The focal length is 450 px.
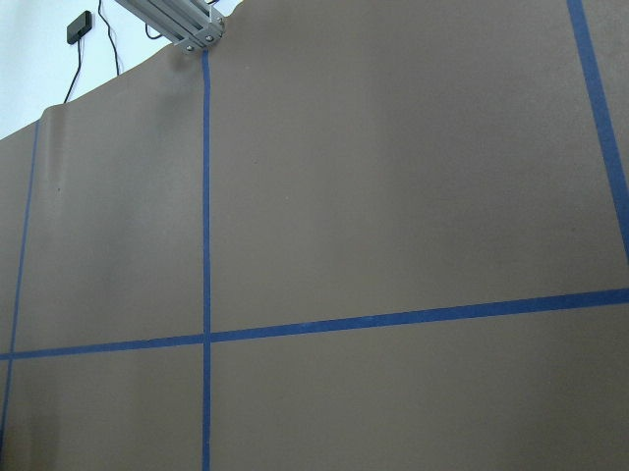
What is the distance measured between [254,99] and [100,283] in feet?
1.052

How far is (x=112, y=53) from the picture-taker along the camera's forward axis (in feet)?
2.974

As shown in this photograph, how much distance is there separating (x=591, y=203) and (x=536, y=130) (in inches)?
2.85

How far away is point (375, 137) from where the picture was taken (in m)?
0.434

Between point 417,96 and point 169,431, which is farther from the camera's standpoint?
point 169,431

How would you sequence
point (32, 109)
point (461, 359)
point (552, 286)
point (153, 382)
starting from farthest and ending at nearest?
point (32, 109) → point (153, 382) → point (461, 359) → point (552, 286)

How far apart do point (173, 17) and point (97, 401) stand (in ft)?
1.569

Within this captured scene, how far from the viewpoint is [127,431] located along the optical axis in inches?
20.74

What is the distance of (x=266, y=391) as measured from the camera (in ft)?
1.447

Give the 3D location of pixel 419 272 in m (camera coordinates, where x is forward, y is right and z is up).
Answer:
(0.387, 0.089, -0.033)

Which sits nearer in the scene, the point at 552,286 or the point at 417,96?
the point at 552,286

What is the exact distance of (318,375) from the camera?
416 mm

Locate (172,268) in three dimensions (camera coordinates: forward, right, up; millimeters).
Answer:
(542, -170, -41)

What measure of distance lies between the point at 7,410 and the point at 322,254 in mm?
563

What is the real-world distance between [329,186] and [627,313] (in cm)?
26.4

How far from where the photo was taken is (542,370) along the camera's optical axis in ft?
1.070

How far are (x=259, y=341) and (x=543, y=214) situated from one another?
0.284 meters

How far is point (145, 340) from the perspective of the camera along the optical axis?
1.774 ft

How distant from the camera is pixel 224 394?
0.466 metres

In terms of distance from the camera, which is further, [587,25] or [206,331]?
[206,331]

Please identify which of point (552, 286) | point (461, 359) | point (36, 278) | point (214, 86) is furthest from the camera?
point (36, 278)

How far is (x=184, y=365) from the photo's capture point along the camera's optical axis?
50.2cm

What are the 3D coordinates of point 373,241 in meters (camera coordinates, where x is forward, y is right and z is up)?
(0.414, 0.054, -0.007)
